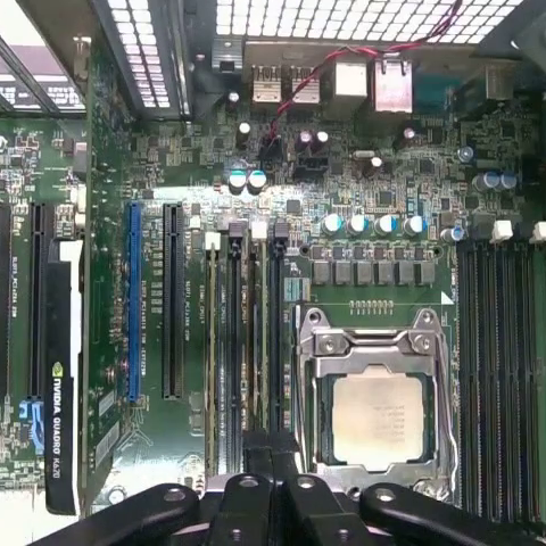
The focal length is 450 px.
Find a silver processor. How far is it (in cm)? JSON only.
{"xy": [374, 420], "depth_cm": 20.9}
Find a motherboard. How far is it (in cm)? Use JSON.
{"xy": [163, 171], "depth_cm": 21.7}
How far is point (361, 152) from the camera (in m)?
0.219
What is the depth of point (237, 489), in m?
0.111
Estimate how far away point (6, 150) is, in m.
0.213
